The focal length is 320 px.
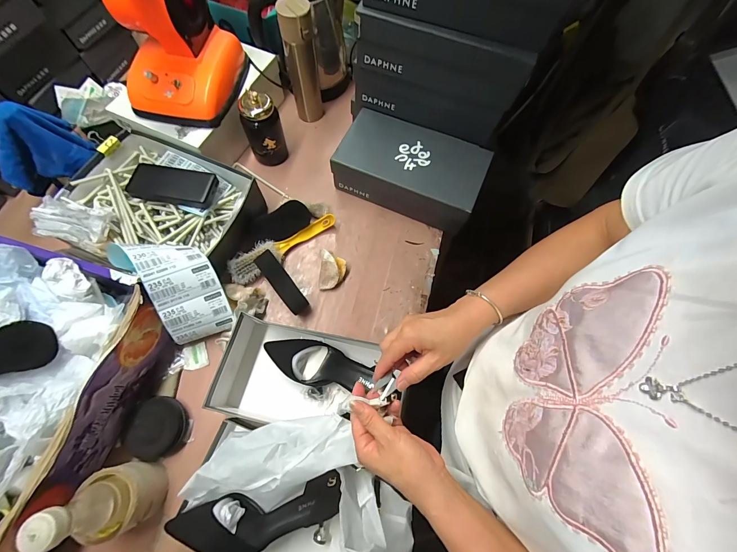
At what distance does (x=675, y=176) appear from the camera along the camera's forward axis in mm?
247

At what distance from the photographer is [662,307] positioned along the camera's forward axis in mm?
198

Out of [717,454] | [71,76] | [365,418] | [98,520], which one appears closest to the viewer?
[717,454]

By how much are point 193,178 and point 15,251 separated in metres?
0.280

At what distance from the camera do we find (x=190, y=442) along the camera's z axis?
0.536 metres

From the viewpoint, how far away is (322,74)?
0.766 m

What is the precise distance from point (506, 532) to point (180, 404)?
1.703 feet

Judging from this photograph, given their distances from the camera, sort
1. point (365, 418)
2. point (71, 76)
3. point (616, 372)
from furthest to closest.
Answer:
point (71, 76)
point (365, 418)
point (616, 372)

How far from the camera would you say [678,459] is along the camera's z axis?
0.556 ft

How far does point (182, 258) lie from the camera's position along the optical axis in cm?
52.4

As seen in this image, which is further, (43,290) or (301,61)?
(301,61)

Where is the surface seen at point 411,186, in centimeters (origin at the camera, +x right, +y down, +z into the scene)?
(8.2, -17.4, 61.0)

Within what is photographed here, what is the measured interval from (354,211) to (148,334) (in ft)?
1.472

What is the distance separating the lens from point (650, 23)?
0.591m

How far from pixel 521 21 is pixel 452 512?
25.20 inches

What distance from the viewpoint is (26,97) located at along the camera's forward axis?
0.649 m

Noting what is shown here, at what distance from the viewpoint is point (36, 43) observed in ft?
2.078

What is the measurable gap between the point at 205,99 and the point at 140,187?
0.208 m

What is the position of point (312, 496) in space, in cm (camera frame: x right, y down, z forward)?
(-8.4, 33.3, 47.9)

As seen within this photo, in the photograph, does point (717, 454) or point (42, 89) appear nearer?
point (717, 454)

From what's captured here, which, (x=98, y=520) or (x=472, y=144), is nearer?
(x=98, y=520)

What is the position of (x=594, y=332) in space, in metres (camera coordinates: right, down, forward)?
(0.162, 0.040, 0.228)

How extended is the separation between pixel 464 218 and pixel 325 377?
0.396 metres
